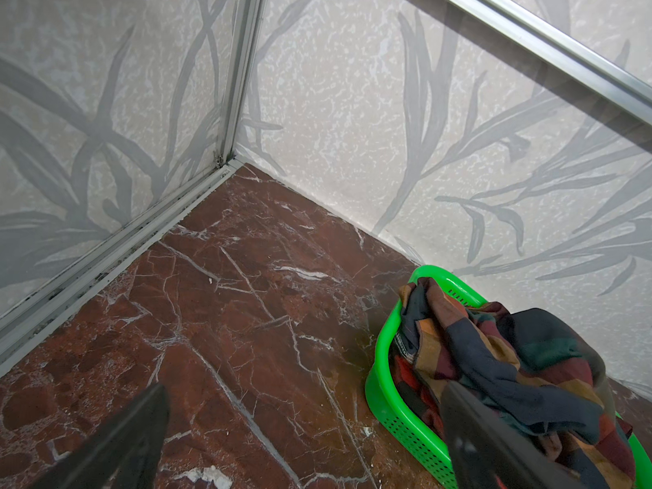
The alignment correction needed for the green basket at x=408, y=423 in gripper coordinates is 106 mm to the right and 187 mm down.
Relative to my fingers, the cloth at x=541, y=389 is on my right.
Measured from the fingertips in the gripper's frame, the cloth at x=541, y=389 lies 242 mm to the right, 160 mm down and 122 mm forward.
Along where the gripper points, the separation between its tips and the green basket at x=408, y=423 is 108 mm.
